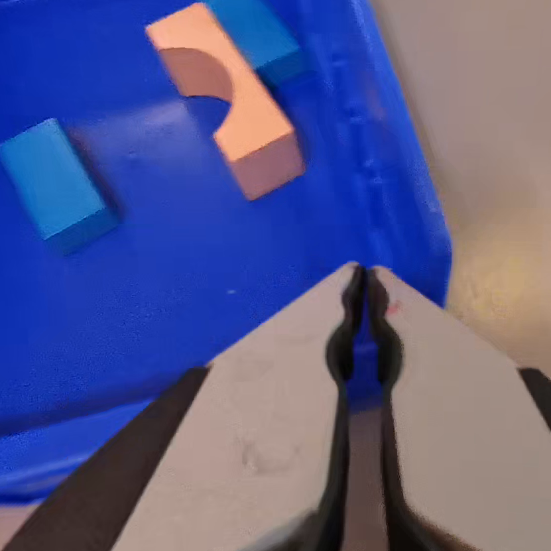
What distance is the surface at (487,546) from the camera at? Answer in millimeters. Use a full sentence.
The estimated depth of the surface at (487,546) from the camera is 60 mm.
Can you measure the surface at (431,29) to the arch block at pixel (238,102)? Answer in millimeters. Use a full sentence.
The estimated distance from the arch block at pixel (238,102) to the surface at (431,29) is 118 mm.
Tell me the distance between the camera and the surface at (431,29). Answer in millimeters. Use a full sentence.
The surface at (431,29) has a depth from the camera of 279 mm.
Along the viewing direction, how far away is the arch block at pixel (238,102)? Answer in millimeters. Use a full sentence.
The arch block at pixel (238,102) appears at a camera distance of 239 mm.
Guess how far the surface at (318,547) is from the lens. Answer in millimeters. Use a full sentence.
From where the picture was taken, the surface at (318,547) is about 72 mm away.
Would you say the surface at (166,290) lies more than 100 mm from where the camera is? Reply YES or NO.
YES.
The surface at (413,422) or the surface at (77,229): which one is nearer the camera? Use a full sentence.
Comparing the surface at (413,422) and the surface at (77,229), the smaller distance from the camera belongs to the surface at (413,422).
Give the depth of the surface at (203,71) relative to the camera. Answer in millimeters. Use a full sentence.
The surface at (203,71) is at a depth of 267 mm.
